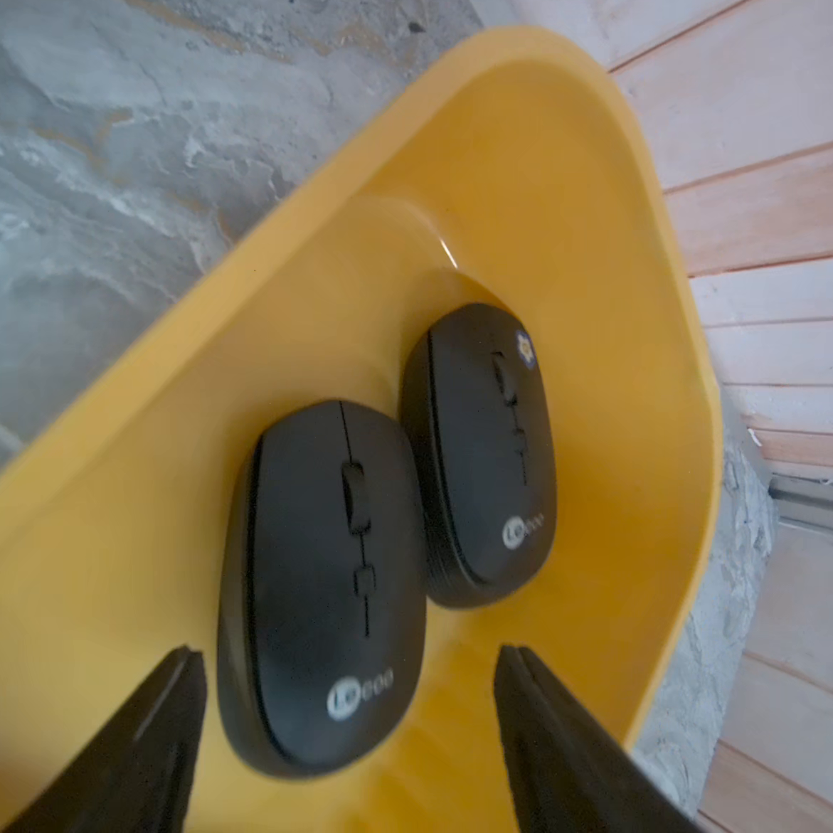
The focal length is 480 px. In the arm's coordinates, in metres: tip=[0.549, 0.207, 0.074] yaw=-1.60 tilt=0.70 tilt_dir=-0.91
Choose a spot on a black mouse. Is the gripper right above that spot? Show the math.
Black mouse: at (322, 576)
Where the gripper would land: (303, 620)
Error right in the picture ≈ 0.006 m
Error up in the picture ≈ 0.008 m
Picture right, in the arm's axes = (cos(yaw), sin(yaw)) = (cos(-1.60), sin(-1.60)) = (-0.029, -1.000)
Picture up, in the arm's axes = (-sin(yaw), cos(yaw)) = (1.000, -0.029)
Move = error right × picture right + error up × picture up = 0.006 × (-0.029, -1.000) + 0.008 × (1.000, -0.029) = (0.008, -0.006) m
Target = tip + move = (0.549, 0.207) + (0.008, -0.006) = (0.557, 0.201) m
Length of the move = √(0.008² + (-0.006)²) = 0.010 m
Lined up (within 0.02 m)? 0.010 < 0.02, so yes
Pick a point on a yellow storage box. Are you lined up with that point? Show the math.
Yellow storage box: at (493, 197)
Where the gripper would land: (303, 620)
Error right in the picture ≈ 0.055 m
Error up in the picture ≈ 0.103 m
Picture right, in the arm's axes = (cos(yaw), sin(yaw)) = (cos(-1.60), sin(-1.60)) = (-0.029, -1.000)
Picture up, in the arm's axes = (-sin(yaw), cos(yaw)) = (1.000, -0.029)
Move = error right × picture right + error up × picture up = 0.055 × (-0.029, -1.000) + 0.103 × (1.000, -0.029) = (0.101, -0.058) m
Target = tip + move = (0.549, 0.207) + (0.101, -0.058) = (0.650, 0.149) m
Length of the move = √(0.101² + (-0.058)²) = 0.116 m
Lined up (within 0.02 m)? 0.116 ≥ 0.02, so no
